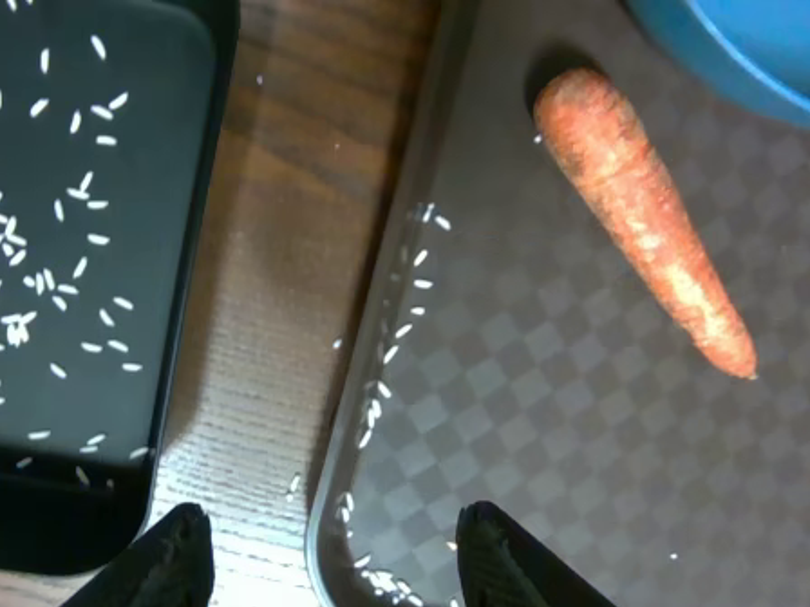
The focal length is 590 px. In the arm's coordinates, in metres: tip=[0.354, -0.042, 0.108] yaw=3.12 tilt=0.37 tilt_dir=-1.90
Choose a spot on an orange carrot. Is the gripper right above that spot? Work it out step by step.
Orange carrot: pixel (597, 141)
Where the gripper would land: (289, 385)
Gap right in the image ≈ 0.095 m
Gap up in the image ≈ 0.083 m
Image right, in the arm's axes = (cos(yaw), sin(yaw)) = (cos(3.12), sin(3.12)) = (-1.000, 0.022)
Image up, in the arm's axes = (-sin(yaw), cos(yaw)) = (-0.022, -1.000)
Move = gap right * image right + gap up * image up = 0.095 * (-1.000, 0.022) + 0.083 * (-0.022, -1.000) = (-0.097, -0.081) m
Target = tip + move = (0.354, -0.042) + (-0.097, -0.081) = (0.257, -0.123) m
Length of the move = sqrt((-0.097)^2 + (-0.081)^2) = 0.126 m
Lined up (within 0.02 m)? 0.126 >= 0.02, so no
